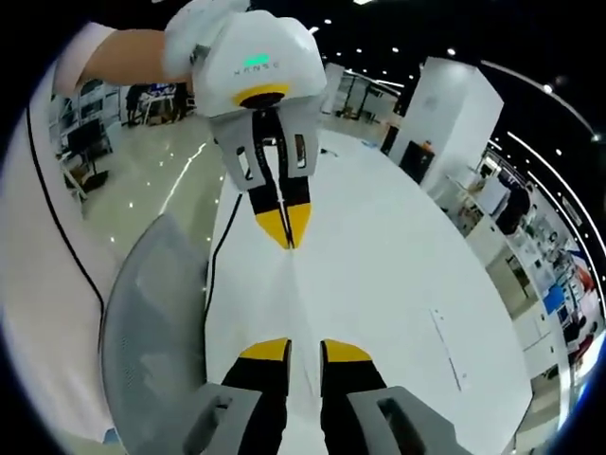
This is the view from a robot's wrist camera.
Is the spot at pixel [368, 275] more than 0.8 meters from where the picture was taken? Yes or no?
No
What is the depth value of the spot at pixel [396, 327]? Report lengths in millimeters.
About 420 millimeters from the camera.
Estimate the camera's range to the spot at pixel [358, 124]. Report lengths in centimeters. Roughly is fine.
I'd say 533 centimeters.
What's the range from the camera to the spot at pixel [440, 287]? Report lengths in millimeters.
Roughly 547 millimeters from the viewpoint.
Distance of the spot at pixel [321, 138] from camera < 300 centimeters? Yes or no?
Yes
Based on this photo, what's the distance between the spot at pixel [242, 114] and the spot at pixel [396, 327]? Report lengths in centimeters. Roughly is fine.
It comes to 50 centimeters.
